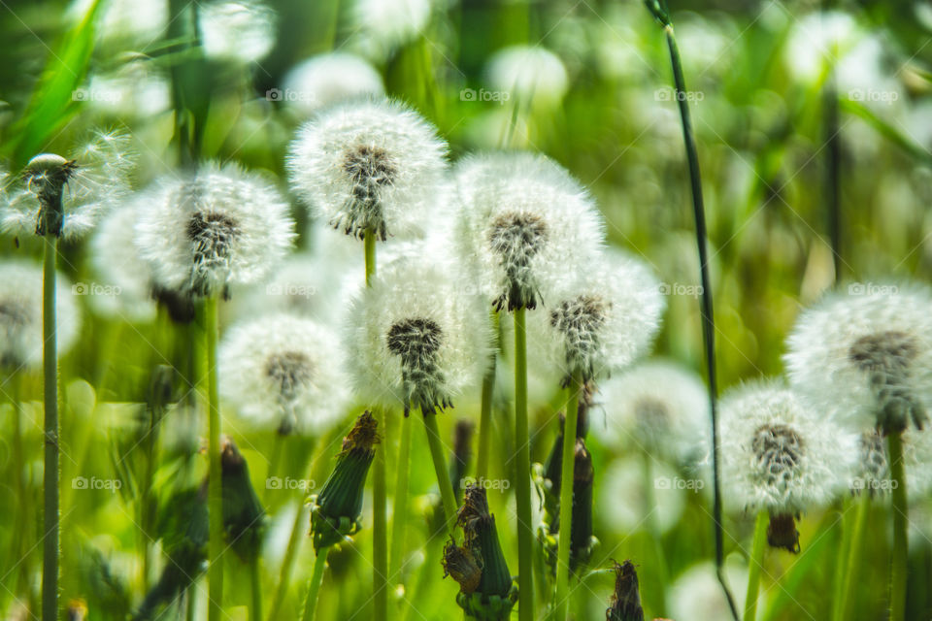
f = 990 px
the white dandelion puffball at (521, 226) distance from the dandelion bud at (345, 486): 3.5 inches
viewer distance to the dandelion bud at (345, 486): 10.7 inches
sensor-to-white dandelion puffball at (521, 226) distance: 11.0 inches
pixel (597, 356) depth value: 11.1 inches
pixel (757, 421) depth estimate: 11.9 inches
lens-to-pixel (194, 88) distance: 12.2 inches
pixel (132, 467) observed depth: 13.2 inches
